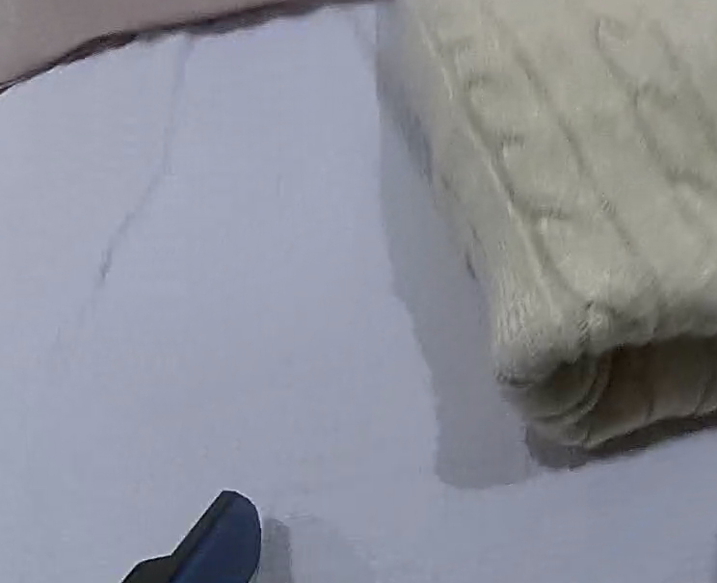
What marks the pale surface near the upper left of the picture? A thin, dark crease runs down it.
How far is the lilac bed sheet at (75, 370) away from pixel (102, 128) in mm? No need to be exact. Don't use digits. one hundred twenty-three millimetres
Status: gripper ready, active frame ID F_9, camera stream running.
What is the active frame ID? F_9
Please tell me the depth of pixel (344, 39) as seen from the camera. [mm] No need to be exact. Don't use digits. two hundred thirty-four millimetres
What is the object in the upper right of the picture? It is a folded, cream-coloured knitted garment or blanket.
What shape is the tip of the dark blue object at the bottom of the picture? Rounded and tapered
